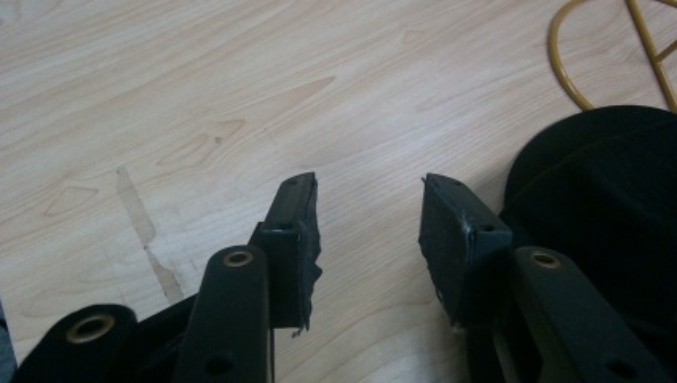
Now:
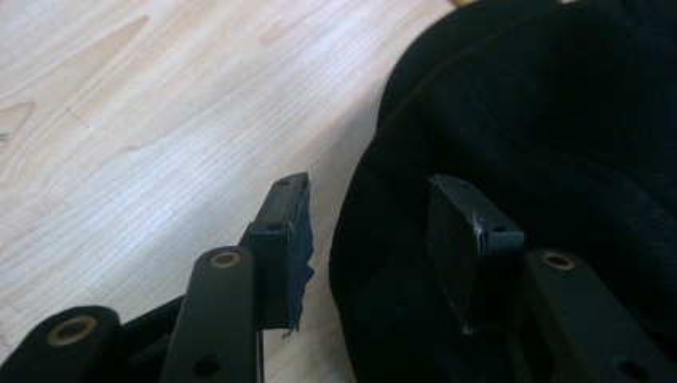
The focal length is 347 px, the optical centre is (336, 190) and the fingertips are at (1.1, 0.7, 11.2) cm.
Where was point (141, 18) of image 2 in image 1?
[330, 77]
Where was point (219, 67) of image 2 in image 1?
[381, 121]
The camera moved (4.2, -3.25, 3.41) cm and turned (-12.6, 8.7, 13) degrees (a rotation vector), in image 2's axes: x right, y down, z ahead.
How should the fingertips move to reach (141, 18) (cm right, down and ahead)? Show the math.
Same point in image 1: (330, 77)
Lens distortion: small
With the camera's turn undone = (330, 77) rotated by (12.6, -8.7, -13) degrees = (235, -7)
Shift in x = 235 - 141 = 94 px
Pixels from centre = 235 - 336 = -101 px
Depth = (focal length * move right - pixels from centre * move ahead) / shift = (347 * 4.2 - (-101) * 3.41) / 94 = (1457.4 - (-344.41)) / 94 = 1801.81 / 94 = 19.2 cm
Right of the camera: about -11.0 cm
Down from the camera: about -9.7 cm
Offset = (right, down, depth) - fingertips = (-11.0, -9.7, 19.2) - (1.1, 0.7, 11.2) = (-12.1, -10.4, 8.0) cm
Would the fingertips close on that exact spot? no
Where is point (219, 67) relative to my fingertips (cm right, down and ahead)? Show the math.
Same point in image 1: (381, 121)
Lens distortion: small
With the camera's turn undone = (381, 121) rotated by (12.6, -8.7, -13) degrees = (303, 35)
Shift in x = 303 - 219 = 84 px
Pixels from centre = 303 - 336 = -33 px
Depth = (focal length * move right - pixels from centre * move ahead) / shift = (347 * 4.2 - (-33) * 3.41) / 84 = (1457.4 - (-112.53)) / 84 = 1569.93 / 84 = 18.7 cm
Right of the camera = (x - centre x) * depth / focal length = (219 - 336) * 18.7 / 347 = -6.3 cm
Down from the camera = (y - centre y) * depth / focal length = (67 - 190) * 18.7 / 347 = -6.6 cm
Offset = (right, down, depth) - fingertips = (-6.3, -6.6, 18.7) - (1.1, 0.7, 11.2) = (-7.4, -7.3, 7.5) cm
Would the fingertips close on that exact spot? no
